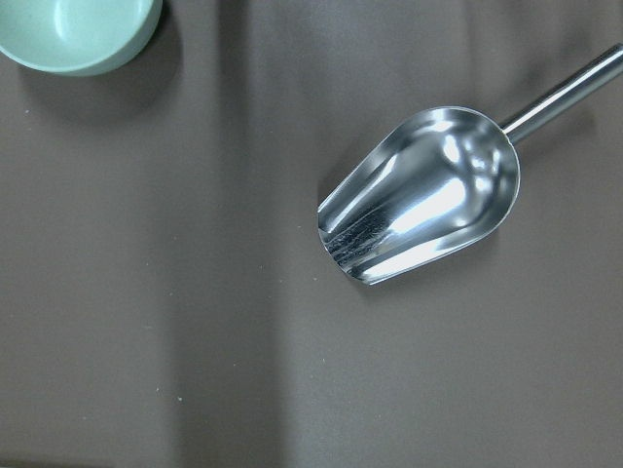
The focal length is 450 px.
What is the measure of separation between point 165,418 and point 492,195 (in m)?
0.296

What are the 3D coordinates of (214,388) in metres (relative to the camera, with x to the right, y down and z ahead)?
(-0.076, 0.121, 0.350)

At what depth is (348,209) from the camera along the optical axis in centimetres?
32.6

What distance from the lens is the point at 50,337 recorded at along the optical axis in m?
0.356

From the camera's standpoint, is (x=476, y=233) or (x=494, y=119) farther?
(x=494, y=119)

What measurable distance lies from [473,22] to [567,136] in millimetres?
112

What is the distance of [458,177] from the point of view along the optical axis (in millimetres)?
318

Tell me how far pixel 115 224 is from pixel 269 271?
0.416ft

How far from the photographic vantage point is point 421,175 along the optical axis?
0.318 meters

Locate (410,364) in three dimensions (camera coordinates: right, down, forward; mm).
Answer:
(74, 100, 343)

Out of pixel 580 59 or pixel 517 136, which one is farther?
pixel 580 59

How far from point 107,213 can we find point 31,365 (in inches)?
5.33

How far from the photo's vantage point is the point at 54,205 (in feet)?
1.169

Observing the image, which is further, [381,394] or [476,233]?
[381,394]

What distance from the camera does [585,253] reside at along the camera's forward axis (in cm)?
33.6

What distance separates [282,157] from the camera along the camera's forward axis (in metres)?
0.348

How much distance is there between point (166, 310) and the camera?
35.2 cm

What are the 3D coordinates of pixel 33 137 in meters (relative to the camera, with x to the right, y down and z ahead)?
(-0.222, -0.075, 0.357)

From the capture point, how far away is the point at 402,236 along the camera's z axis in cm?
32.1

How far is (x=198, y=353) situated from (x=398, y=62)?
27.2 cm

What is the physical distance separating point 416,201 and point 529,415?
184mm
